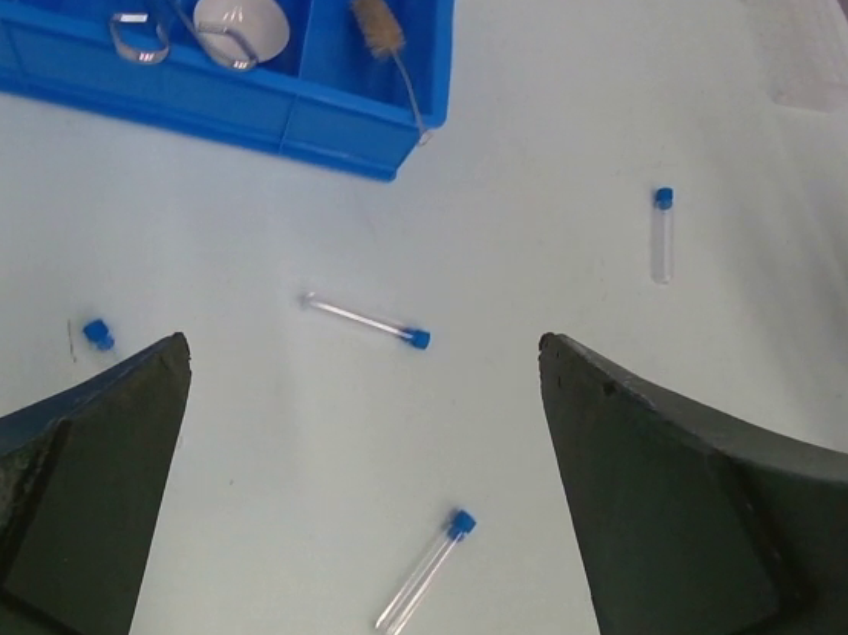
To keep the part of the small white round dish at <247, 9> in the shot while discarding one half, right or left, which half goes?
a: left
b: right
b
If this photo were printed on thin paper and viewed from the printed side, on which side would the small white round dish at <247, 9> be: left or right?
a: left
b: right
a
